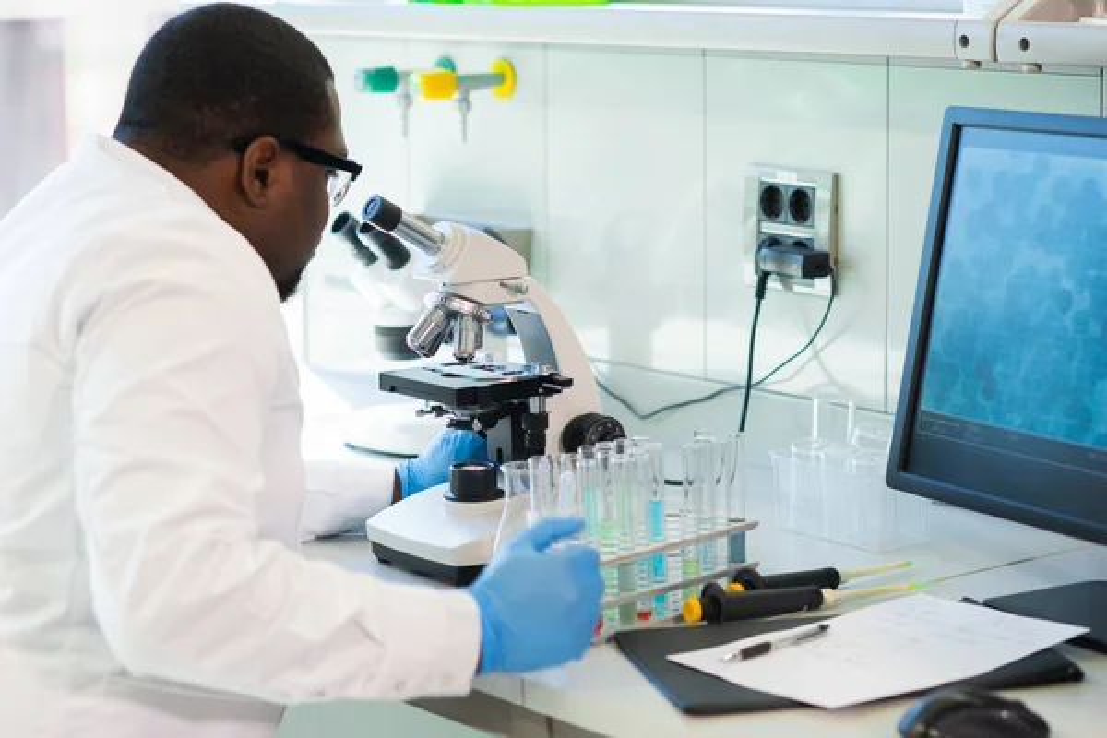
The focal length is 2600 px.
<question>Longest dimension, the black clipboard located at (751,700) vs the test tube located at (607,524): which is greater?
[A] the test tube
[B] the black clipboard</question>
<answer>B</answer>
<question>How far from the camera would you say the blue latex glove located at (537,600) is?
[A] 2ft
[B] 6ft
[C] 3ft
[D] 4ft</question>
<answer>B</answer>
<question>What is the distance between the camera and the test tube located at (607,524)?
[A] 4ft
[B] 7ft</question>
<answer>B</answer>
